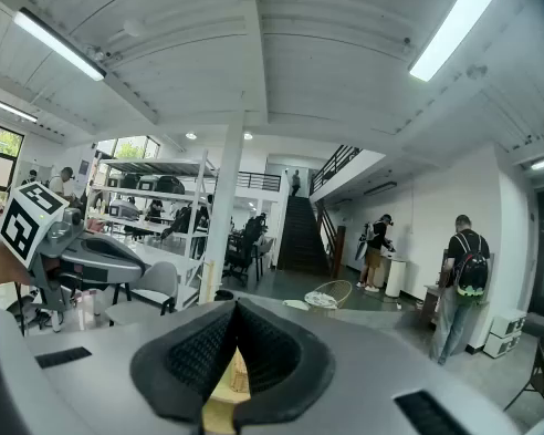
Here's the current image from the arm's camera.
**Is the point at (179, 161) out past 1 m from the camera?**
Yes.

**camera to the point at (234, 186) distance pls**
230.5 cm.

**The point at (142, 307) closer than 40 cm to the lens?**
No.

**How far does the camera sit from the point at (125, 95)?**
About 143.7 cm from the camera.

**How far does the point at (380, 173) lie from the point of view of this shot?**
The camera is 363.9 cm from the point at (380, 173).

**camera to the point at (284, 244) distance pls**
The point at (284, 244) sits about 414.1 cm away.

